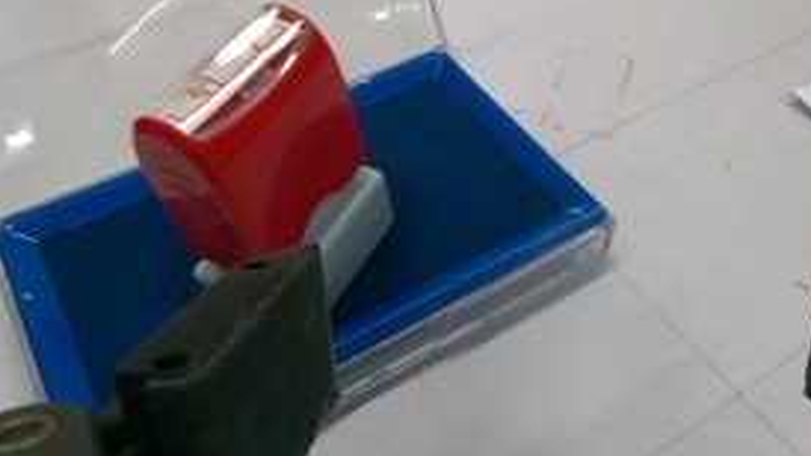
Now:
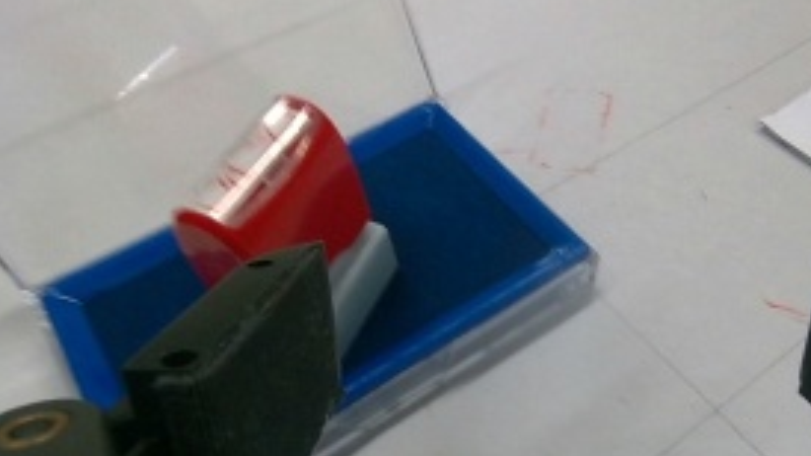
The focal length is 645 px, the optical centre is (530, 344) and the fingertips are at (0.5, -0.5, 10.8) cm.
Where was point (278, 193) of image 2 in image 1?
[258, 109]
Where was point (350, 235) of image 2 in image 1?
[341, 179]
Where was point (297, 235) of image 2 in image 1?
[280, 166]
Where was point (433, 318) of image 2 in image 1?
[430, 279]
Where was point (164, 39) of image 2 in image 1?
out of view
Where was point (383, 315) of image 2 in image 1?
[374, 270]
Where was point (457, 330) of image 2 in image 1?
[454, 293]
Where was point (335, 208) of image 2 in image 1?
[326, 145]
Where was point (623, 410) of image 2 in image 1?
[634, 389]
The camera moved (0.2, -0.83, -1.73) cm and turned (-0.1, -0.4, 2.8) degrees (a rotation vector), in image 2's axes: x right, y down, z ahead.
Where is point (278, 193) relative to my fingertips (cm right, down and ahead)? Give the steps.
Match in image 1: (258, 109)
Lens distortion: small
With the camera's turn undone = (258, 109) rotated by (0.1, 0.4, -2.8) degrees = (252, 122)
Parallax in y = 122 - 193 = -71 px
Pixels from centre = 122 - 344 = -222 px
Depth = (focal length * move down - pixels from centre * move ahead) / parallax = (645 * (-0.83) - (-222) * (-1.73)) / (-71) = (-535.35 - 384.06) / (-71) = -919.41 / (-71) = 12.9 cm
Right of the camera = (x - centre x) * depth / focal length = (278 - 530) * 12.9 / 645 = -5.0 cm
Down from the camera = (y - centre y) * depth / focal length = (193 - 344) * 12.9 / 645 = -3.0 cm
From the fingertips = (right, down, depth) - fingertips = (-5.0, -3.0, 12.9) - (0.5, -0.5, 10.8) = (-5.5, -2.5, 2.1) cm
Between the fingers? no
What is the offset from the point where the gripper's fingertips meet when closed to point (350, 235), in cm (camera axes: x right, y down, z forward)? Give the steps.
Match in image 1: (341, 179)
Lens distortion: small
With the camera's turn undone = (341, 179) rotated by (0.1, 0.4, -2.8) degrees = (338, 187)
Parallax in y = 187 - 235 = -48 px
Pixels from centre = 187 - 344 = -157 px
Depth = (focal length * move down - pixels from centre * move ahead) / parallax = (645 * (-0.83) - (-157) * (-1.73)) / (-48) = (-535.35 - 271.61) / (-48) = -806.96 / (-48) = 16.8 cm
Right of the camera = (x - centre x) * depth / focal length = (350 - 530) * 16.8 / 645 = -4.7 cm
Down from the camera = (y - centre y) * depth / focal length = (235 - 344) * 16.8 / 645 = -2.8 cm
From the fingertips = (right, down, depth) - fingertips = (-4.7, -2.8, 16.8) - (0.5, -0.5, 10.8) = (-5.2, -2.3, 6.0) cm
Between the fingers? no
